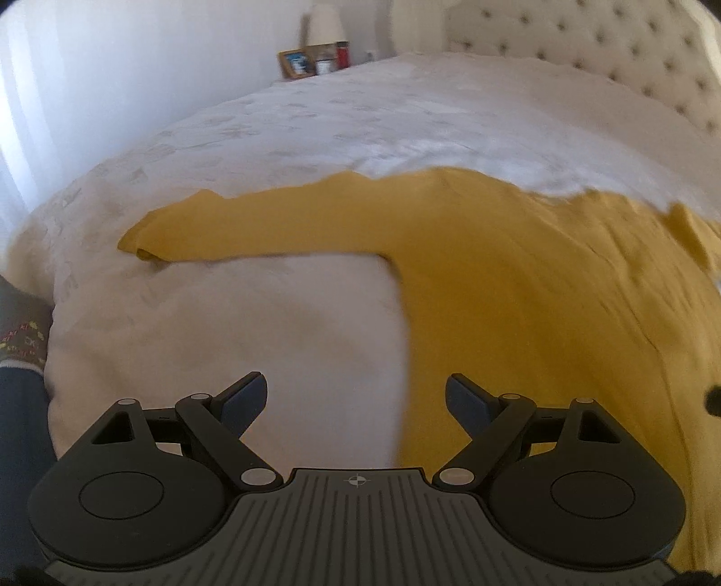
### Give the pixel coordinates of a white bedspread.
[225, 338]

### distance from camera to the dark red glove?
I can't tell, because I don't see any dark red glove.

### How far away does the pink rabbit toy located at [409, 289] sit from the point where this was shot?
I can't spot any pink rabbit toy.

